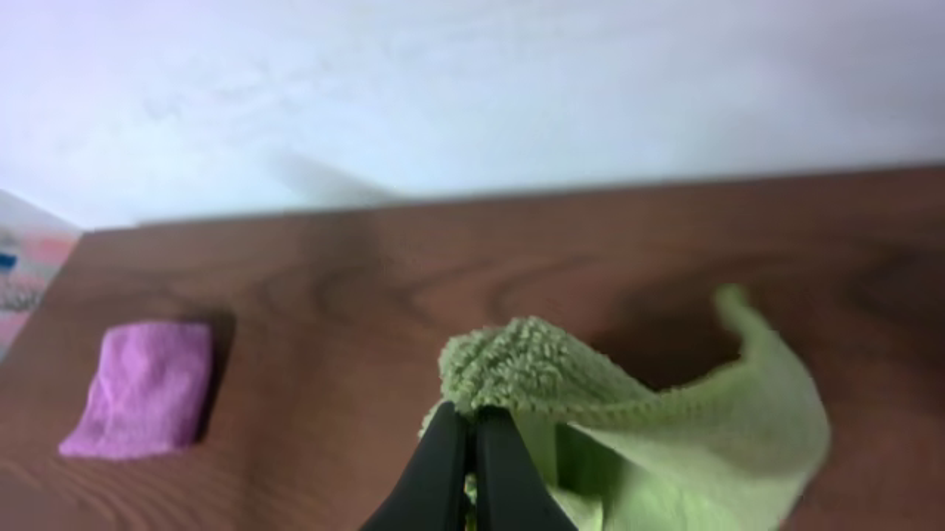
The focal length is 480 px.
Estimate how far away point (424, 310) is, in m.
0.420
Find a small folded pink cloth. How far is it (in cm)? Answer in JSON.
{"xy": [141, 387], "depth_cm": 47.3}
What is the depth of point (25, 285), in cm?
92.1
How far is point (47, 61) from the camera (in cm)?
49.7
